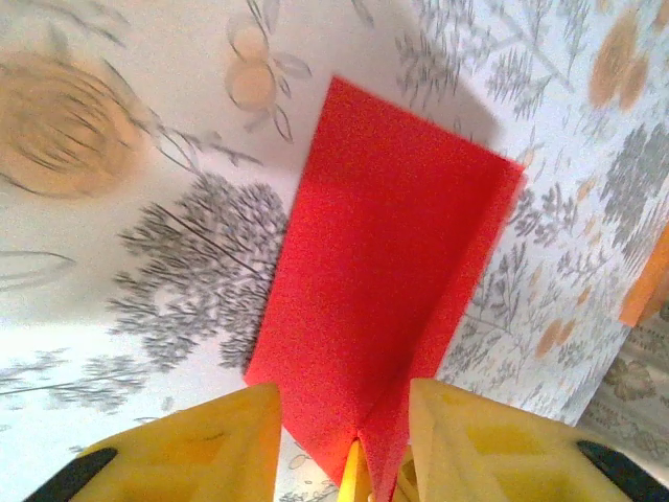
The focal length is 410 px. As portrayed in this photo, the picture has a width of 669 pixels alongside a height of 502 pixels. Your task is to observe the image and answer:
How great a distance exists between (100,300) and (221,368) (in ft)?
0.151

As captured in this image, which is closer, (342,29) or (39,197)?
(39,197)

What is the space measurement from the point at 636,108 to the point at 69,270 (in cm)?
32.1

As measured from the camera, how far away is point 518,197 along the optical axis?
20.9cm

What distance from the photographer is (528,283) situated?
0.265 m

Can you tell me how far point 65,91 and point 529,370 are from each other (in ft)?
1.216

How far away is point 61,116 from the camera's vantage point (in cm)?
7.9

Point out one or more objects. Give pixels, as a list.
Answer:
- paper (387, 261)

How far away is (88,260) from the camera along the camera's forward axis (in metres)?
0.093

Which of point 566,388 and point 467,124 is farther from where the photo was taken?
point 566,388

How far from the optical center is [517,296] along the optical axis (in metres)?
0.263

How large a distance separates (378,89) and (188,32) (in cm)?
5.9

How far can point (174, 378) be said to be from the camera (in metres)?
0.121

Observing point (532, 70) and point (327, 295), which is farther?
point (532, 70)

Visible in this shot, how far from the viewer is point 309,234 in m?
0.129

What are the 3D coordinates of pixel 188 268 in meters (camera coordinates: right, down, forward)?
(-0.040, 0.004, 0.109)

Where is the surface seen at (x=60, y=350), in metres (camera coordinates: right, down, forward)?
(-0.067, 0.024, 0.097)

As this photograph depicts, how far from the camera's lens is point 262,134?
10.7cm
